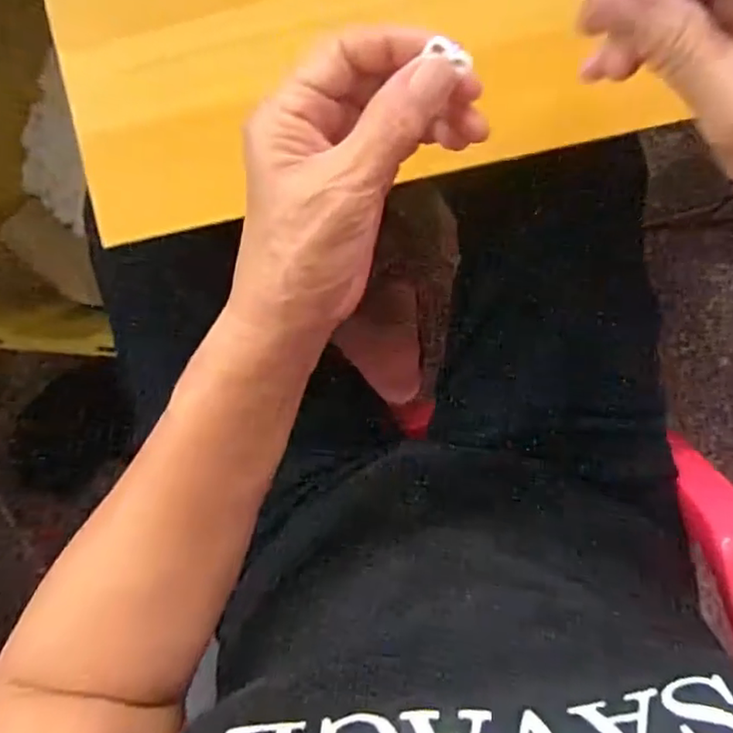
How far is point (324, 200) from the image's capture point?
215mm

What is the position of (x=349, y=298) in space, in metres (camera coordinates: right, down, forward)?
(-0.007, -0.033, 0.259)

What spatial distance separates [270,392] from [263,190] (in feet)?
0.293

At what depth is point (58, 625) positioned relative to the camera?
0.294 metres

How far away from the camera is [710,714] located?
8.03 inches

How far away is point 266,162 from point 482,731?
0.212 metres

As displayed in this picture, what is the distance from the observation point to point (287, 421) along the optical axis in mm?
299

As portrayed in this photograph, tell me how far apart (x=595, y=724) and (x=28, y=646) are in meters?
0.243

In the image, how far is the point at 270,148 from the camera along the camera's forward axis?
219 mm

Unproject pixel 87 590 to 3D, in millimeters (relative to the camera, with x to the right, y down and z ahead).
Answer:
(-122, 94, 291)

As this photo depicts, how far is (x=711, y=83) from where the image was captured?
0.582 ft

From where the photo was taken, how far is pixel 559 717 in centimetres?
21.8

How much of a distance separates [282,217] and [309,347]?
6.6 centimetres

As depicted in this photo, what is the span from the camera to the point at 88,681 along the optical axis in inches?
11.15

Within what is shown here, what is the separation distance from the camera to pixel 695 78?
18.0cm

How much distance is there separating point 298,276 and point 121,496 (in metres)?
0.138

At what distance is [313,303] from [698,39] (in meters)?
0.167

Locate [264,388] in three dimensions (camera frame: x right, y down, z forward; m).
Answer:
(-0.043, 0.006, 0.263)
